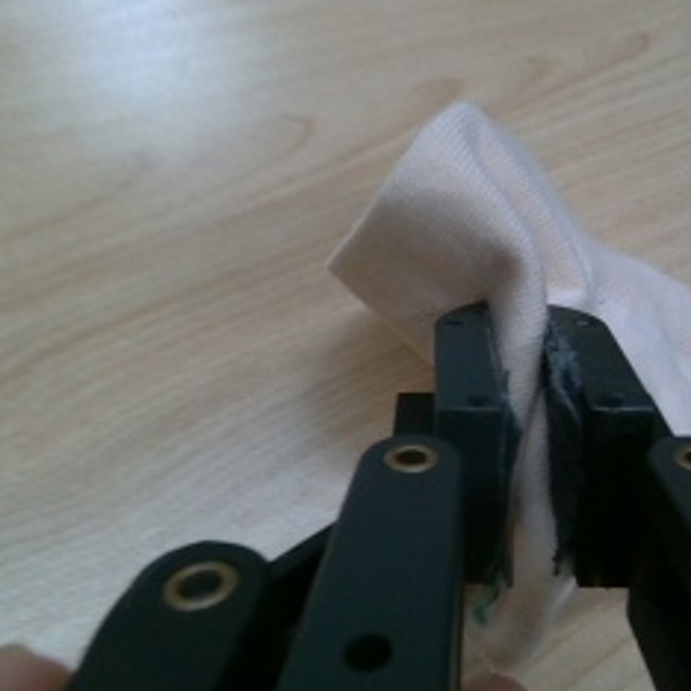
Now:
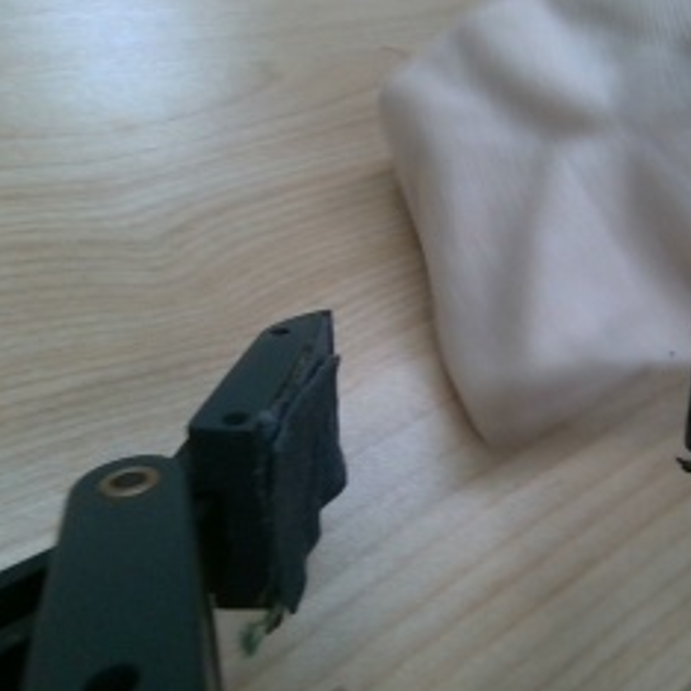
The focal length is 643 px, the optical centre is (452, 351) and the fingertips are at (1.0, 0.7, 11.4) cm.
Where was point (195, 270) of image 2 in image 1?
[27, 425]
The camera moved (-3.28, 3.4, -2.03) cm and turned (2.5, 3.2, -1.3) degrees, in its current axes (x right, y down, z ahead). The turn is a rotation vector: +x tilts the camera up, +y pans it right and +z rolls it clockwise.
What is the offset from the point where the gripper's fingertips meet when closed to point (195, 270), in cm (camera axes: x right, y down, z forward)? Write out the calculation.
Match in image 1: (27, 425)
Lens distortion: small
Corrected for the turn = (27, 425) rotated by (-2.5, -3.2, 1.3) degrees = (-31, 447)
Disparity in x = -31 - 195 = -226 px
Pixels from centre = -31 - 452 = -483 px
Depth = (focal length × move right - pixels from centre × move ahead) / disparity = (643 × (-3.28) - (-483) × (-2.03)) / (-226) = (-2109.04 - 980.49) / (-226) = -3089.53 / (-226) = 13.7 cm
Right of the camera = (x - centre x) × depth / focal length = (195 - 452) × 13.7 / 643 = -5.5 cm
Down from the camera = (y - centre y) × depth / focal length = (270 - 351) × 13.7 / 643 = -1.7 cm
Offset = (right, down, depth) - fingertips = (-5.5, -1.7, 13.7) - (1.0, 0.7, 11.4) = (-6.5, -2.4, 2.3) cm
Would the fingertips close on that exact spot? no
